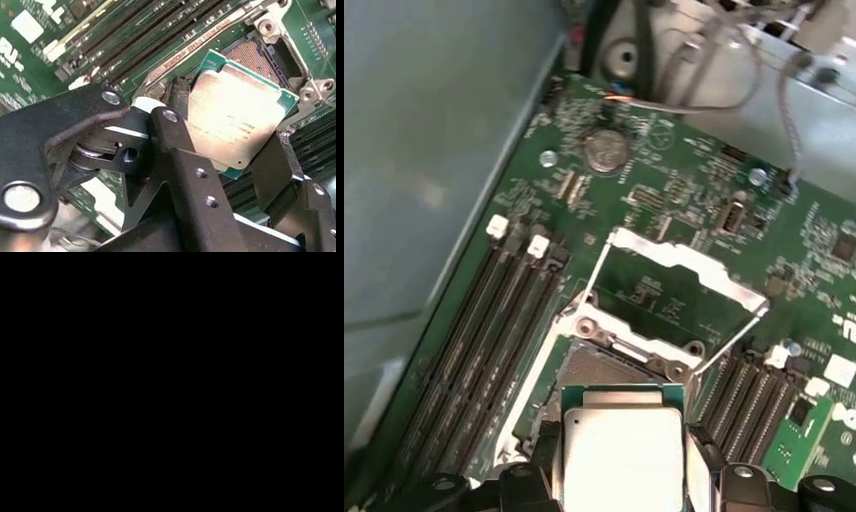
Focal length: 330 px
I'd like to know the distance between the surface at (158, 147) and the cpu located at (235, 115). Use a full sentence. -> As the crow flies, the surface at (158, 147) to the cpu located at (235, 115) is 5.6 cm.
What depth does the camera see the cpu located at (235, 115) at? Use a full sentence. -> The cpu located at (235, 115) has a depth from the camera of 14.1 cm.
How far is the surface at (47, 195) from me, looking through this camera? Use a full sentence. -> Looking through the camera, the surface at (47, 195) is about 6.4 cm away.
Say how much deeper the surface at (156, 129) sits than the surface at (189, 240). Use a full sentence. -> The extra depth of the surface at (156, 129) over the surface at (189, 240) is 3.5 cm.
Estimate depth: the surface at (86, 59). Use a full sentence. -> The z-distance from the camera to the surface at (86, 59) is 18.2 cm.
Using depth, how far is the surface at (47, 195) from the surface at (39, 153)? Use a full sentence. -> Measured point to point, the surface at (47, 195) and the surface at (39, 153) are 1.2 cm apart.
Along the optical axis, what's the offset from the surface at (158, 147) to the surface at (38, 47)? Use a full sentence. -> The offset in depth of the surface at (38, 47) relative to the surface at (158, 147) is 9.2 cm.
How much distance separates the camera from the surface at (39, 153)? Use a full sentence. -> In this image, the depth of the surface at (39, 153) is roughly 7.2 cm.
